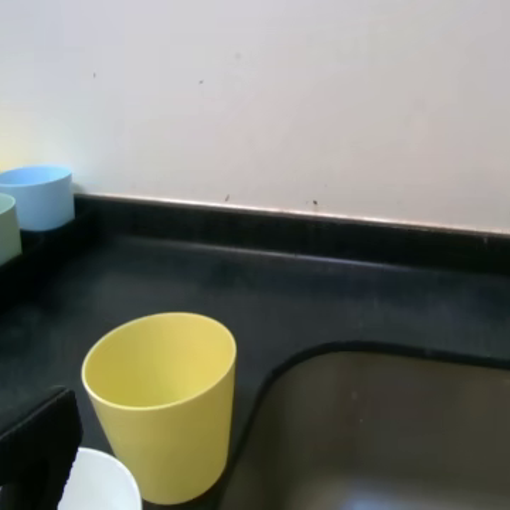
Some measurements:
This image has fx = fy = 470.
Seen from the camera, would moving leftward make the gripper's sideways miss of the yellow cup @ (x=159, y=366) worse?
no
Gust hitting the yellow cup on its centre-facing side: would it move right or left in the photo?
left
